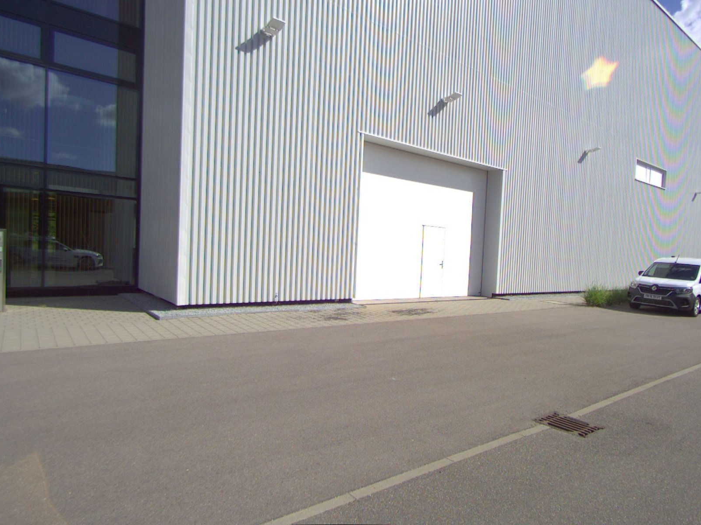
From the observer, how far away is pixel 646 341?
8.63 m

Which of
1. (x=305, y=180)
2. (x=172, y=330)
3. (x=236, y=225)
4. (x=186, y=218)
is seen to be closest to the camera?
(x=172, y=330)

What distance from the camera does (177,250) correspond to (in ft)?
28.5

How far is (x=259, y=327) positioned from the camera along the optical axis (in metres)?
7.56

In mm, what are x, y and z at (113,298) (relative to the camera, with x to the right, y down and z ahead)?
(-5568, 808, 10007)

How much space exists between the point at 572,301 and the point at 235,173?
38.6 feet

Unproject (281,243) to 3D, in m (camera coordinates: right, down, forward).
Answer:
(-1.63, -0.45, 10.16)

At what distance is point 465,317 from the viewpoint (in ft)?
33.1

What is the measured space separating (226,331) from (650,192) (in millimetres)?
25563

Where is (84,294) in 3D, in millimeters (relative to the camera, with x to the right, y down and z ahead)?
(-6543, 759, 10460)

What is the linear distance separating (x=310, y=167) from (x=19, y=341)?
6.75m

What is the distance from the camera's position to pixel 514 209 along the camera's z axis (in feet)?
52.7

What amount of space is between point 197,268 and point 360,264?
500cm

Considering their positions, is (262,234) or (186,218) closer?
(186,218)

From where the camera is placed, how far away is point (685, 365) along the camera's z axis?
6.95 metres

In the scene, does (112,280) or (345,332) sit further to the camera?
(112,280)

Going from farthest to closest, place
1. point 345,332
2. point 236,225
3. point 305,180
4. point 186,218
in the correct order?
point 305,180 → point 236,225 → point 186,218 → point 345,332

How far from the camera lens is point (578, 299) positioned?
1526cm

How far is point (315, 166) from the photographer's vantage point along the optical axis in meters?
10.6

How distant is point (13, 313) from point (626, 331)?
486 inches

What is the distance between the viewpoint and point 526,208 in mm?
16452

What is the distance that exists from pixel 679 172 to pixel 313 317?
2815 centimetres

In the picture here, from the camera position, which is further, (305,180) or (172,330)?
(305,180)
